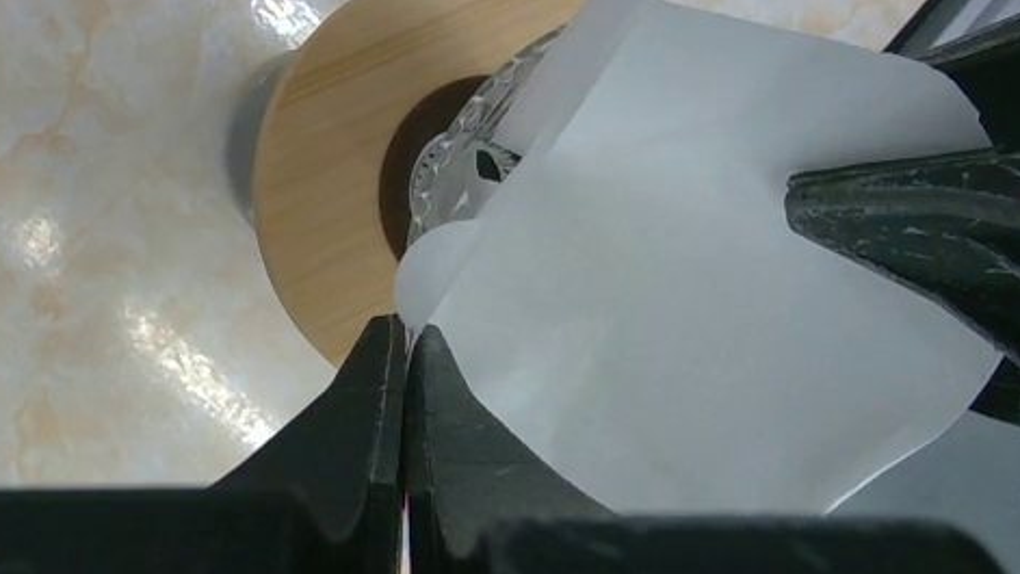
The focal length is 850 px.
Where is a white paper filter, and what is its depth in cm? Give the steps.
Pixel: (694, 360)
Edges: (515, 110), (956, 417)
Size in pixels = √((956 - 515)² + (417 - 110)²) = 537 px
True size ≈ 9.5 cm
Depth = focal length × true size / size in pixels = 850 × 9.5 / 537 = 15.0 cm
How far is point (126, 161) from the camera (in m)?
0.325
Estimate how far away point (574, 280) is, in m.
0.160
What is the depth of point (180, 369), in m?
0.341
